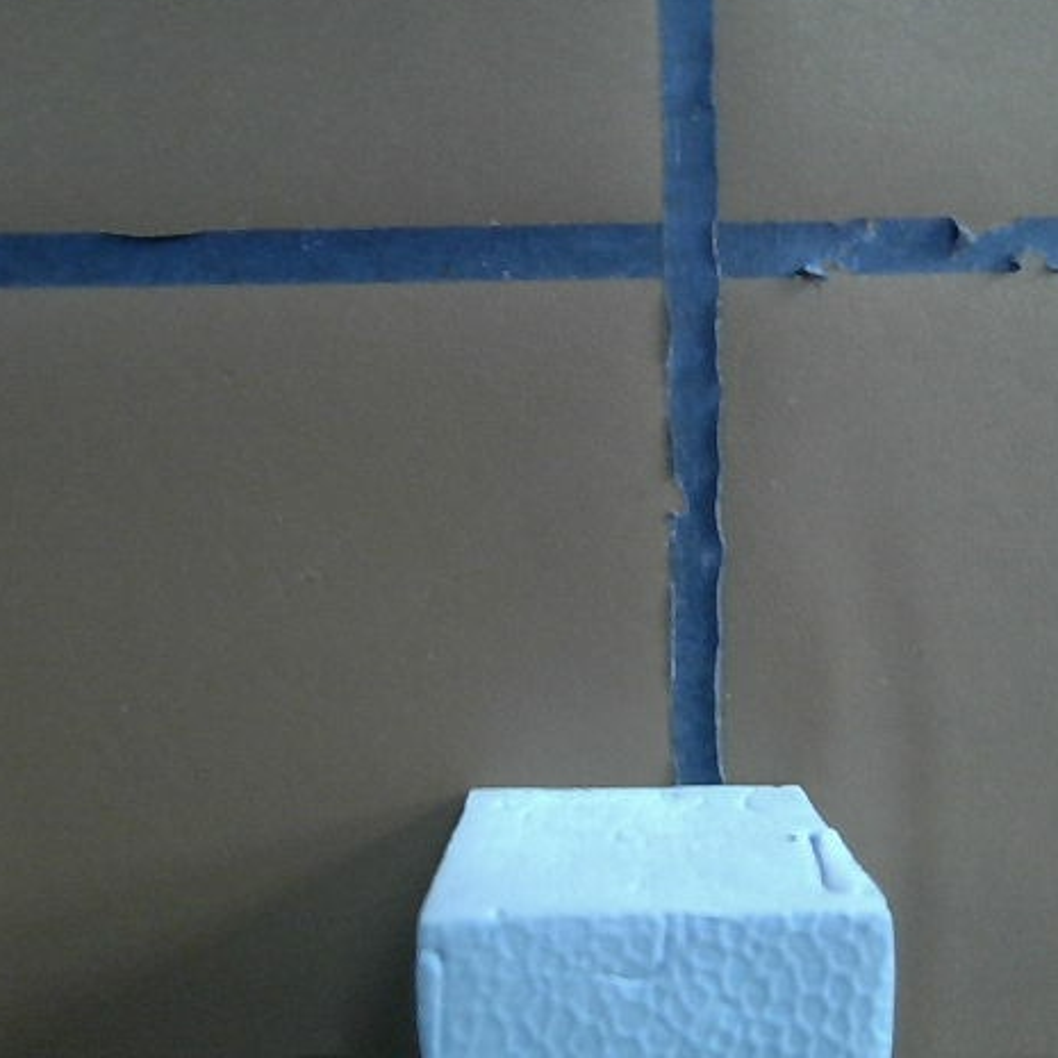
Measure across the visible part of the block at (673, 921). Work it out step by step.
Physical size ≈ 5.8 cm
Edges: (419, 921), (890, 921)
Apparent size = 890 - 419 = 471 px
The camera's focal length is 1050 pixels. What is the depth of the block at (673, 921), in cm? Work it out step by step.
Distance from the camera = focal length * physical size / apparent size = 1050 * 5.8 / 471 = 12.9 cm
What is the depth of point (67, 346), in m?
0.188
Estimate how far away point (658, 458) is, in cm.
18.9
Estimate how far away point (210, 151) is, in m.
0.187
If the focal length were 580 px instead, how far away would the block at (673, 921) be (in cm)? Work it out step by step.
Distance from the camera = focal length * physical size / apparent size = 580 * 5.8 / 471 = 7.1 cm
